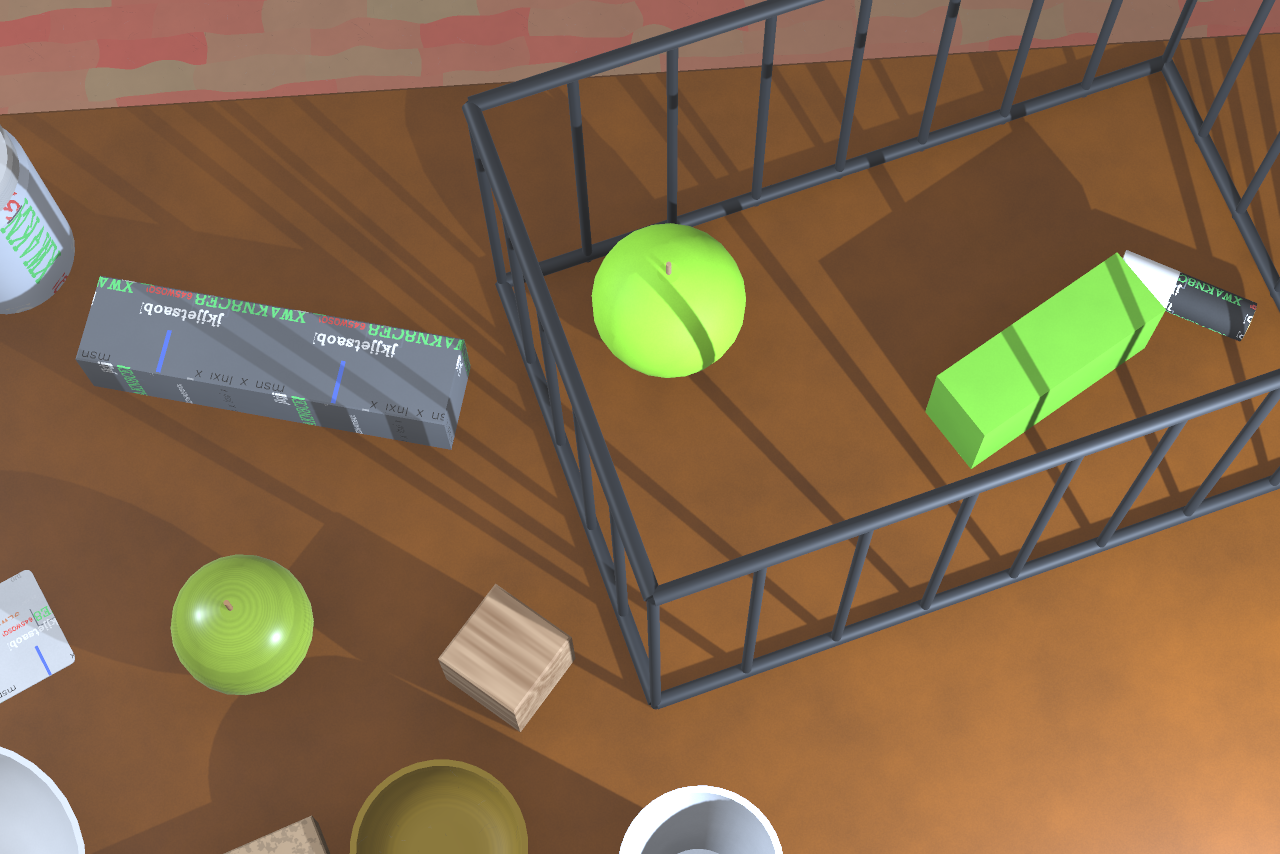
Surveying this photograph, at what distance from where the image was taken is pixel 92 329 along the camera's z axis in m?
1.090

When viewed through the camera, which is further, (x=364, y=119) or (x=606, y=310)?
(x=364, y=119)

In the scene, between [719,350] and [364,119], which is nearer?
[719,350]

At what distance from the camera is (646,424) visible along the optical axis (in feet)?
3.644

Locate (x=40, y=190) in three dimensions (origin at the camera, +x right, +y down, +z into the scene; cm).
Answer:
(-29.1, -11.5, 107.8)

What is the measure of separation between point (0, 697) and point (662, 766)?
319mm

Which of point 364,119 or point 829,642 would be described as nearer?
point 829,642

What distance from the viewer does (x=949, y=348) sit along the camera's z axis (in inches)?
44.18

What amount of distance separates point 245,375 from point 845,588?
1.033 ft

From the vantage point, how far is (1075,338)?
3.506 ft

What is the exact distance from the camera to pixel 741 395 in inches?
43.91

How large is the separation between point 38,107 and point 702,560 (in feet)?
4.380

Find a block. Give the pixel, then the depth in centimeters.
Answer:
[1043, 360], 106.5 centimeters

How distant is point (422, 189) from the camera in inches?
45.47

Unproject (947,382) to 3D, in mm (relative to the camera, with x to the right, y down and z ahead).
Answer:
(147, -21, 1062)

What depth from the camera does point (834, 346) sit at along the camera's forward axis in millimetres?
1123

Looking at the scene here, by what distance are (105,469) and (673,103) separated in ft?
1.120

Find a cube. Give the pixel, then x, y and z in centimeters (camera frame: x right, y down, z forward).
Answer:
(507, 657), at (-6.1, 10.6, 102.7)

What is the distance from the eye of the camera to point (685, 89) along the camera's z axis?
1.172 metres
